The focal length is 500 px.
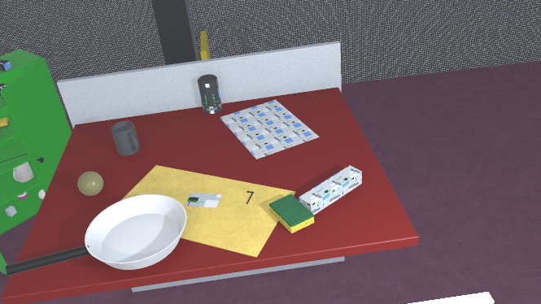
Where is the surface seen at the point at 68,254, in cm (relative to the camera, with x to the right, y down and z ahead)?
(-45.0, 22.8, 109.8)

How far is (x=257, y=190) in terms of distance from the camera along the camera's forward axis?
1307mm

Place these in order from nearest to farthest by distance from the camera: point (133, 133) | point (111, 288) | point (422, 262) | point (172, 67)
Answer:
point (111, 288) < point (133, 133) < point (172, 67) < point (422, 262)

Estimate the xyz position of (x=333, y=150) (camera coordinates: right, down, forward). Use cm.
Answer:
(18.1, -0.4, 143.2)

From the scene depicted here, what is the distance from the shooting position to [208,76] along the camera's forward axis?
1.649 meters

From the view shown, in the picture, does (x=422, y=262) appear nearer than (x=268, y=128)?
No

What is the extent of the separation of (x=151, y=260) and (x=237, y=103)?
0.774m

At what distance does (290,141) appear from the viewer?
149.3 centimetres

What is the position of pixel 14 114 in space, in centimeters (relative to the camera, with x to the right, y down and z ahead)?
(-118.7, -17.5, 227.2)

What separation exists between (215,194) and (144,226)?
0.200 m

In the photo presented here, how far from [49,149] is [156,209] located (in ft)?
5.048

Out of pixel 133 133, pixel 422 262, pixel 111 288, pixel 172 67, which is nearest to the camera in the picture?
pixel 111 288

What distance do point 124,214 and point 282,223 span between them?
40.5 centimetres

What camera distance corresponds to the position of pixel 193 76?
5.499 feet

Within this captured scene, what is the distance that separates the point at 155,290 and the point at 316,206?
4.143 feet

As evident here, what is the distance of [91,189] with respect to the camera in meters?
1.324

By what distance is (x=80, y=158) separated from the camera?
60.12 inches

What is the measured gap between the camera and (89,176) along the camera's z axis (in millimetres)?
1325

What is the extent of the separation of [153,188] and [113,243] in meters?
0.222

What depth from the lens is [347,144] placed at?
4.767 feet

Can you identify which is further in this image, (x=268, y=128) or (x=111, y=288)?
(x=268, y=128)

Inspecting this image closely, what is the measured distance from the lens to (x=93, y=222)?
1.192 meters
